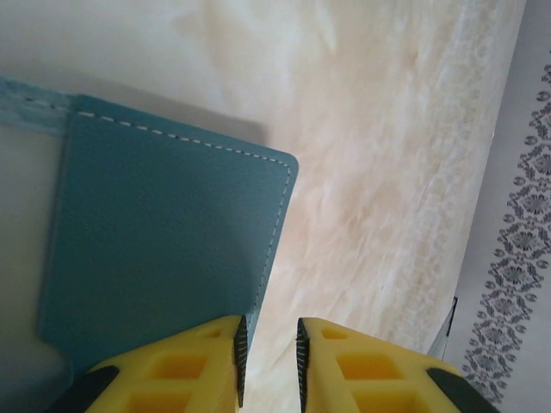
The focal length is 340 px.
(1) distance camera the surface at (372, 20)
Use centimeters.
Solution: Around 12.9 cm
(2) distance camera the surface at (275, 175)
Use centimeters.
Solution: Around 9.0 cm
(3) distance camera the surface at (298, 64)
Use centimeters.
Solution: Around 10.1 cm
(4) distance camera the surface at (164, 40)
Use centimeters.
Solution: Around 6.7 cm
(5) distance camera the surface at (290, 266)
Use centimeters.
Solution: Around 12.5 cm
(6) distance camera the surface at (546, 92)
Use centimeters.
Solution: Around 45.3 cm
